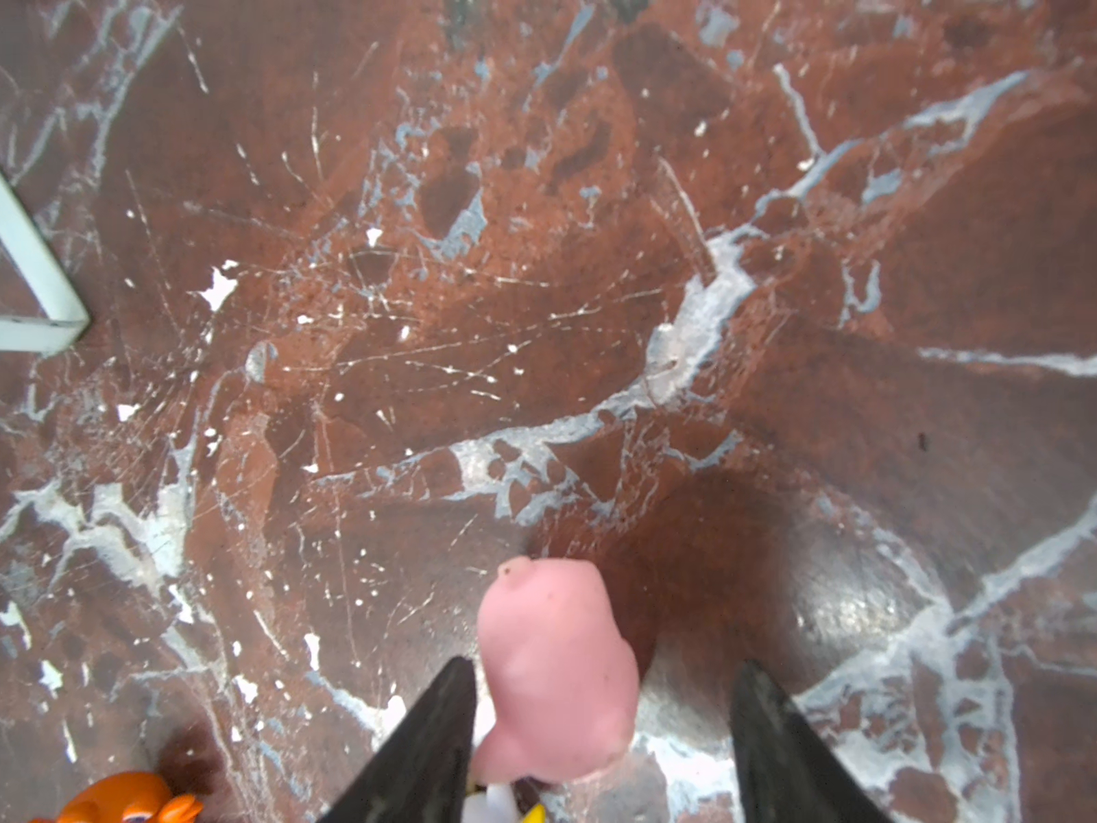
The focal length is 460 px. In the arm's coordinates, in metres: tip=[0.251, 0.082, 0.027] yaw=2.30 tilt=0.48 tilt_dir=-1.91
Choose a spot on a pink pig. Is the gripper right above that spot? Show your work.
Pink pig: pixel (554, 677)
Spot straight below the gripper: (593, 675)
Error right in the image ≈ -0.006 m
Error up in the image ≈ 0.000 m
Image right, in the arm's axes = (cos(yaw), sin(yaw)) = (cos(2.30), sin(2.30)) = (-0.666, 0.746)
Image up, in the arm's axes = (-sin(yaw), cos(yaw)) = (-0.746, -0.666)
Move = error right * image right + error up * image up = -0.006 * (-0.666, 0.746) + 0.000 * (-0.746, -0.666) = (0.004, -0.004) m
Target = tip + move = (0.251, 0.082) + (0.004, -0.004) = (0.255, 0.078) m
Distance to move = sqrt(0.004^2 + (-0.004)^2) = 0.006 m
Lined up (within 0.02 m)? 0.006 < 0.02, so yes
